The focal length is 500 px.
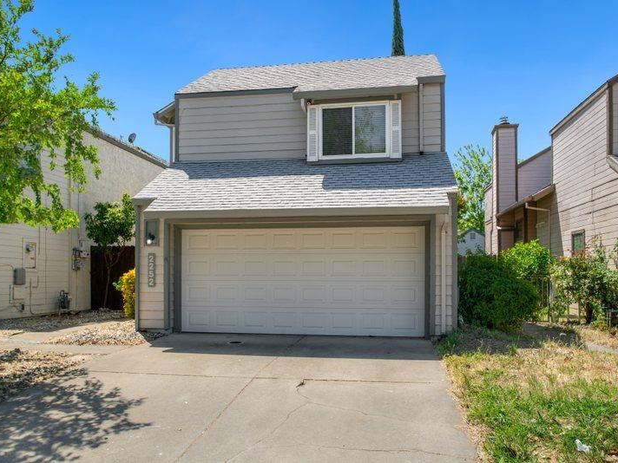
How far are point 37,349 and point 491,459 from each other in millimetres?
7453

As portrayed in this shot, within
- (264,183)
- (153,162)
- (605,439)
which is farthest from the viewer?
(153,162)

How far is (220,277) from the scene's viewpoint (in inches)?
393

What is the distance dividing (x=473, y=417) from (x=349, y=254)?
4988mm

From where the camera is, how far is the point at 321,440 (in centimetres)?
448

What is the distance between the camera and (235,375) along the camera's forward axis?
21.8ft

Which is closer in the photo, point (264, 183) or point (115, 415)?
point (115, 415)

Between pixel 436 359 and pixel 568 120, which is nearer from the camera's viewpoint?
pixel 436 359

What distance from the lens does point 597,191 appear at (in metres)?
12.2

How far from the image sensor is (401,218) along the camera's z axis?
9321mm

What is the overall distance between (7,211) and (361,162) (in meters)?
6.57

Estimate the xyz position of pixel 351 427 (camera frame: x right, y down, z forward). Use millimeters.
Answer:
(409, 1877, 4766)

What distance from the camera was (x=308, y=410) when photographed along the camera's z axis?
17.3ft

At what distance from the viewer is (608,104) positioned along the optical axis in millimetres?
11497

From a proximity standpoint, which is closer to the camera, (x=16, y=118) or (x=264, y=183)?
(x=16, y=118)

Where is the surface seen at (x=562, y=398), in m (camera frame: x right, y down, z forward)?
(2.56, 1.69, 5.09)

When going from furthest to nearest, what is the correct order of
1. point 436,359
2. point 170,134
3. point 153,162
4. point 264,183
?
point 153,162 > point 170,134 > point 264,183 > point 436,359

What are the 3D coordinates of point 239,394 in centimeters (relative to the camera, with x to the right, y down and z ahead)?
(-81, 191, 583)

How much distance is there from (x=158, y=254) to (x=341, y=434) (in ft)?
20.7

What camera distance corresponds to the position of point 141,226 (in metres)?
9.83

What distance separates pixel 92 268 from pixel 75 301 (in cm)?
120

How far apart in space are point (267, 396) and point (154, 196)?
538 centimetres

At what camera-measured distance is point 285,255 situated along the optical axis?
9806 millimetres
